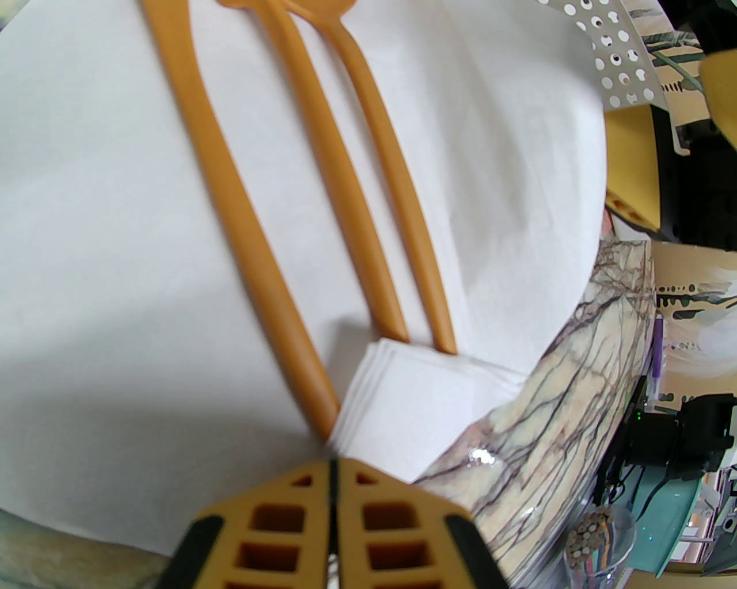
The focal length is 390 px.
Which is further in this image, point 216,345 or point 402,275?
point 402,275

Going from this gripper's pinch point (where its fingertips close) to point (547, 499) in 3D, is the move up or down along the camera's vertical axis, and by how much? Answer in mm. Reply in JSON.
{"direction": "down", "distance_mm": 91}

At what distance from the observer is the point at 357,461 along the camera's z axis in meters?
0.084

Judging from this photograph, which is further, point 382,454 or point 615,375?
point 615,375

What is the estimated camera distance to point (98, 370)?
6.4 centimetres

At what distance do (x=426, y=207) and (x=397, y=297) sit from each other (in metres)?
0.031

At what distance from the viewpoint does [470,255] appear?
115 mm

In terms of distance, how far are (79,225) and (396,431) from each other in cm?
9.4

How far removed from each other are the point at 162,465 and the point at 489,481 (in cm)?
13.4

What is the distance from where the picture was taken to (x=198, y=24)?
7.6cm

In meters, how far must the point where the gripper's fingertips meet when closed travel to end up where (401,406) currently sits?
0.026

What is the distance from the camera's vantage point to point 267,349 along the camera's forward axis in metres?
0.085

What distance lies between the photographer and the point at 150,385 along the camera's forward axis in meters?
0.070

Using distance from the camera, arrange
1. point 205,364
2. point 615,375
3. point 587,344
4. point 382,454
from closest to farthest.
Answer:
point 205,364
point 382,454
point 587,344
point 615,375

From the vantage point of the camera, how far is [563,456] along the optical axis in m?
0.190

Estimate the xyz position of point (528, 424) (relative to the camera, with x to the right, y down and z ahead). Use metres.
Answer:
(0.093, 0.068, 0.157)

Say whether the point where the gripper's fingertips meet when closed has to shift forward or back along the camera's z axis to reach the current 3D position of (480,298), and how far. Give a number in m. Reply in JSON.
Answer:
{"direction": "forward", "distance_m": 0.024}

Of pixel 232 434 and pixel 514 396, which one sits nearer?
pixel 232 434

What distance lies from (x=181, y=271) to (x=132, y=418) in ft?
0.107

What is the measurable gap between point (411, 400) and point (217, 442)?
0.050m

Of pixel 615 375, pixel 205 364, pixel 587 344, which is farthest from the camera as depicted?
pixel 615 375

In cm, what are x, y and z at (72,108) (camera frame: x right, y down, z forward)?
(-5.6, -3.8, 6.0)

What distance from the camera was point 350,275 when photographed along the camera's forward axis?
0.097 meters

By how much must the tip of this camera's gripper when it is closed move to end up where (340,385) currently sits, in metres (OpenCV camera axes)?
(0.007, -0.020, 0.004)

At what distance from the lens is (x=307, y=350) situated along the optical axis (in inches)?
3.42

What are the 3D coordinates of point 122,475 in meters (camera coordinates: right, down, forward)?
(-0.045, 0.041, 0.064)

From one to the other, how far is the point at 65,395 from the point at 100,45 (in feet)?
0.256
